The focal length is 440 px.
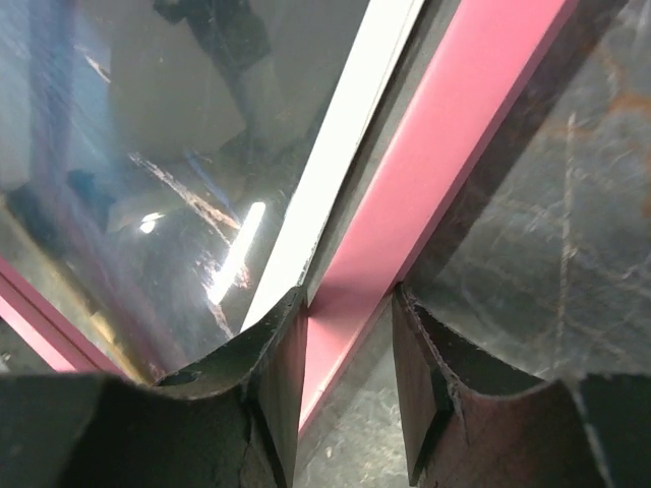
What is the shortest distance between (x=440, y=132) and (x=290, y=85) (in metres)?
0.066

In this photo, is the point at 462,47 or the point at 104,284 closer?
the point at 462,47

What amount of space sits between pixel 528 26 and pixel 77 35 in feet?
0.734

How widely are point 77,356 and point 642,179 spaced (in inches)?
10.47

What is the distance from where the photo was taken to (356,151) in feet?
0.483

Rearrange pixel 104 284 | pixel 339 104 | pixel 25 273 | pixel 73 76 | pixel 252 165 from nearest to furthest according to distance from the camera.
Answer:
pixel 339 104
pixel 252 165
pixel 73 76
pixel 104 284
pixel 25 273

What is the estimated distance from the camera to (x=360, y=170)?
149 mm

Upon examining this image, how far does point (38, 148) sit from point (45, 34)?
7.7 cm

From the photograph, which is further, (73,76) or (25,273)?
(25,273)

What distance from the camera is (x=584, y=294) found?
0.380ft

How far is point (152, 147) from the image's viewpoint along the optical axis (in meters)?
0.215

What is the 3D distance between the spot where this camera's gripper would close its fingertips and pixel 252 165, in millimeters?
67

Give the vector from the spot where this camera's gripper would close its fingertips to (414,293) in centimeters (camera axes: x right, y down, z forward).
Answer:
(2.2, 0.0, 0.1)

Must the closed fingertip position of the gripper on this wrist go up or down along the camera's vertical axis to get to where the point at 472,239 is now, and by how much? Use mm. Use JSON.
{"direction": "up", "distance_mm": 19}

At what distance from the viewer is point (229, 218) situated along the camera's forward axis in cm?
19.4

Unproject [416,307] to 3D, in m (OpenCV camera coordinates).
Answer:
(0.025, 0.017, 0.118)

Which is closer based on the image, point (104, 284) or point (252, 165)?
point (252, 165)

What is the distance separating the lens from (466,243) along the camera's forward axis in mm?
134

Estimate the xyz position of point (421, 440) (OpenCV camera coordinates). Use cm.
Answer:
(1.8, 3.7, 8.2)

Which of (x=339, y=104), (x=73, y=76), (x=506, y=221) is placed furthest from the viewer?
(x=73, y=76)

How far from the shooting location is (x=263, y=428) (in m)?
0.072

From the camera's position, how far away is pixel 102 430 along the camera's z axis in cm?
3.4

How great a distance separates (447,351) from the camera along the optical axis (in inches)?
3.45

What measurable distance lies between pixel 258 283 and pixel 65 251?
19.1 centimetres

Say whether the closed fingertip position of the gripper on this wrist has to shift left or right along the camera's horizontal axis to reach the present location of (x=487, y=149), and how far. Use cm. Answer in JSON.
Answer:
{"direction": "right", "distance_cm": 3.8}

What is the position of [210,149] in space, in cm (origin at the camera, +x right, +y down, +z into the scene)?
(-4.9, -4.0, 19.0)

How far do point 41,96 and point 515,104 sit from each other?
27.6cm
